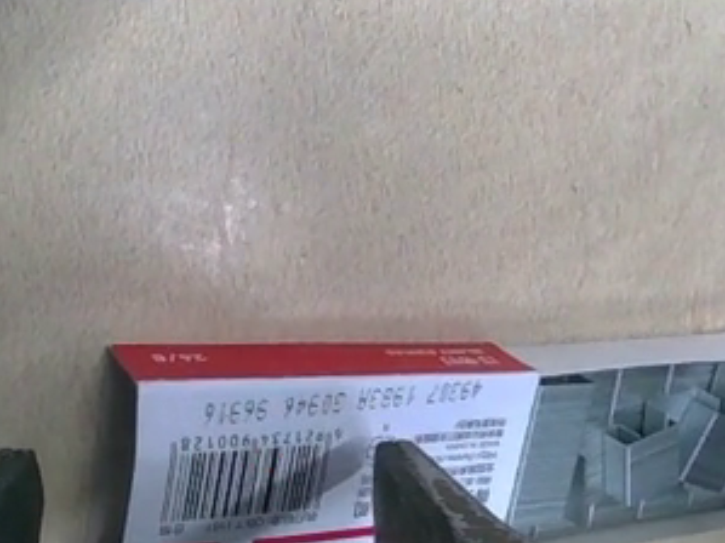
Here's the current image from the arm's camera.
Prompt: How far is point (505, 330) located from point (69, 173) (centimeters)?
Response: That's roughly 8.3 centimetres.

Prompt: How far is point (345, 90) located from point (98, 229) (centimeters)?
Response: That's roughly 4.2 centimetres.

Prompt: How far is point (677, 236) located from point (694, 279) (centimeters)?
Response: That's roughly 1.1 centimetres.

Prompt: Please report the distance between the lens and point (505, 330). (in centimeters)
Response: Maybe 18.4 centimetres.

Prompt: hey which is further back, point (69, 173) or point (694, 279)
Response: Point (694, 279), it's more distant.

Prompt: distance from camera to point (677, 236) (centimeters)?
Response: I'd say 19.8 centimetres.

Prompt: i need the depth for point (345, 90)
(in centimeters)
Response: About 15.5 centimetres from the camera.

